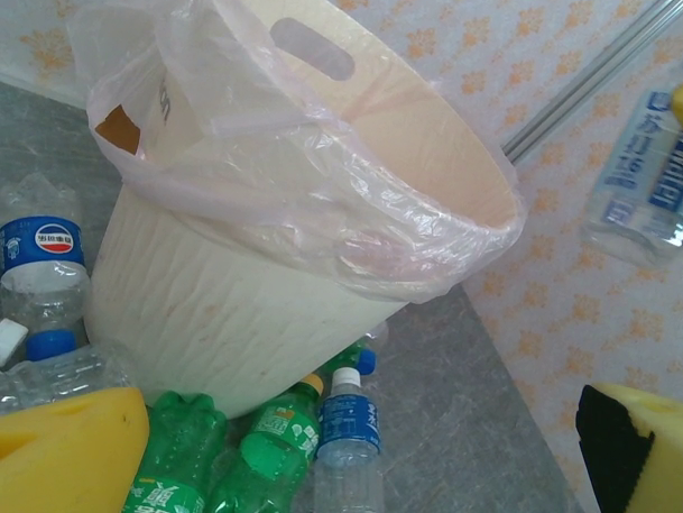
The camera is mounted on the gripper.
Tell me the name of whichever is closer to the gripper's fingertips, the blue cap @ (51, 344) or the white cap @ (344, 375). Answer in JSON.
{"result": "blue cap"}
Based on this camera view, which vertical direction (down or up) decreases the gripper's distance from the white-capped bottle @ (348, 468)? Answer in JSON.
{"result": "down"}
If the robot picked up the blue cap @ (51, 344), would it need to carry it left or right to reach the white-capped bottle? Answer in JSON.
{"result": "right"}
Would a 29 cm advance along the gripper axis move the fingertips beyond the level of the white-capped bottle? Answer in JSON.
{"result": true}
